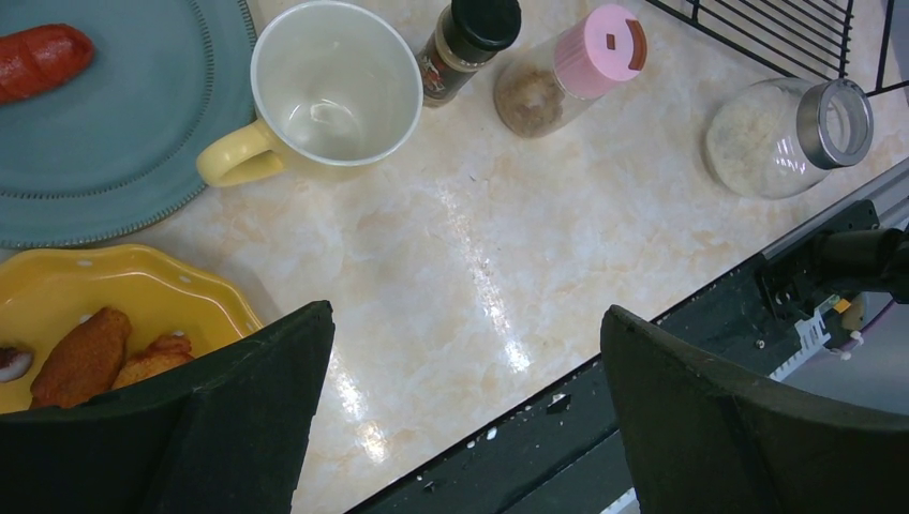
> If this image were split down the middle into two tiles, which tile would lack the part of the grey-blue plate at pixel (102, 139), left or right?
right
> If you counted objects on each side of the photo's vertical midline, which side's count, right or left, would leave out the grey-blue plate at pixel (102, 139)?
right
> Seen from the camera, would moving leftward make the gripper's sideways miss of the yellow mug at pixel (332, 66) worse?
no
